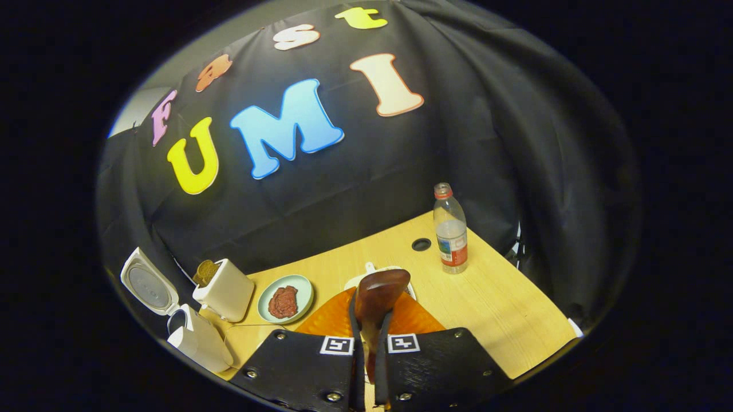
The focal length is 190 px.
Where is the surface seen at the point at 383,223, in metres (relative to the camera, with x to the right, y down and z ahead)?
(0.057, 0.053, 0.628)

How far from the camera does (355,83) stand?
461mm

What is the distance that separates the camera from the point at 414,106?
49.5 centimetres

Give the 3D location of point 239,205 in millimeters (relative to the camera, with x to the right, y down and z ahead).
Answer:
(-473, -17, 560)

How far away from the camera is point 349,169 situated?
21.96 inches

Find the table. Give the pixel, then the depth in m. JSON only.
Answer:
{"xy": [492, 309], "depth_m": 0.213}

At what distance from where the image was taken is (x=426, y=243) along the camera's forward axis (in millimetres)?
446

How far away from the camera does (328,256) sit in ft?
1.88

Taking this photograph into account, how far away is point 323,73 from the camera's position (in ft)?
1.43

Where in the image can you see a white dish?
(357, 281)

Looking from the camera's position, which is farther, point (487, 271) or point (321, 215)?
point (321, 215)

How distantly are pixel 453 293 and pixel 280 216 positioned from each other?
577 mm

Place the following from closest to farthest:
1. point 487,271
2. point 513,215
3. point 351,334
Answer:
point 351,334, point 487,271, point 513,215

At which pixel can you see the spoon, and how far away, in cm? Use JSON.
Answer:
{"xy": [379, 295], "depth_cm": 8.6}

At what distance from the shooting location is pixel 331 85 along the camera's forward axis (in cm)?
45.7

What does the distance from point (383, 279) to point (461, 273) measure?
31.3 centimetres

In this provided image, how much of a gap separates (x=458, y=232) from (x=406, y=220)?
0.35 meters

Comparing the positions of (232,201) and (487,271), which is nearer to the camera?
(487,271)

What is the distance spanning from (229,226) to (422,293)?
71.9cm

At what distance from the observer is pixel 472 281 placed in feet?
0.95
